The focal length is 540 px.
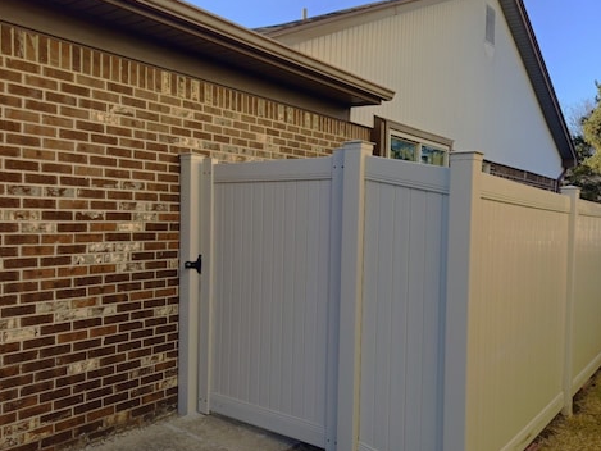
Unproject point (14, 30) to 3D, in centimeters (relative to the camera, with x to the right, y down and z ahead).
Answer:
(-166, -113, 326)

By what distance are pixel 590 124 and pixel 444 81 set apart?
18.6 meters

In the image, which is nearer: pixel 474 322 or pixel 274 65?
pixel 474 322

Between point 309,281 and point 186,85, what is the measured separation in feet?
6.11

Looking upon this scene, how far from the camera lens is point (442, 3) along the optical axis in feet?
29.6

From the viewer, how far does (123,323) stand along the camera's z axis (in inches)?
152

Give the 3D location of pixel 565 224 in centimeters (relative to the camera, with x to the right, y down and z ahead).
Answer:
(209, -1, 422)

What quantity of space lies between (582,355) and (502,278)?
247 cm

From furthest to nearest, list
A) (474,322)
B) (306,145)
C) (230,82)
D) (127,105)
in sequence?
(306,145) → (230,82) → (127,105) → (474,322)

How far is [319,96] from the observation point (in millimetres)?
5654

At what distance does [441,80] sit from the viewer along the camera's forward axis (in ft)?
29.8

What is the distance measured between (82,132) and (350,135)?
345 cm

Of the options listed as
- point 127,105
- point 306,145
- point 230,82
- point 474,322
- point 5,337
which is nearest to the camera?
point 474,322

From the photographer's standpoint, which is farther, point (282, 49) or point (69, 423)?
point (282, 49)

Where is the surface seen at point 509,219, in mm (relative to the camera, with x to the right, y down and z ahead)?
(1228, -34, 3154)

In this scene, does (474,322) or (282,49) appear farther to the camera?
(282,49)

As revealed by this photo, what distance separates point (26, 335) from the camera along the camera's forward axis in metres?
3.33

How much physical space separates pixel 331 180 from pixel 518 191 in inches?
45.2

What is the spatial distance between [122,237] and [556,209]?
3.16 meters

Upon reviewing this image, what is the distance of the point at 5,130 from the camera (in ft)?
10.5

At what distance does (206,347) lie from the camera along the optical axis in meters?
4.19

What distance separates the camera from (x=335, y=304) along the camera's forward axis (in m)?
3.41

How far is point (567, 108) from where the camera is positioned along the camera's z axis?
37.7 metres
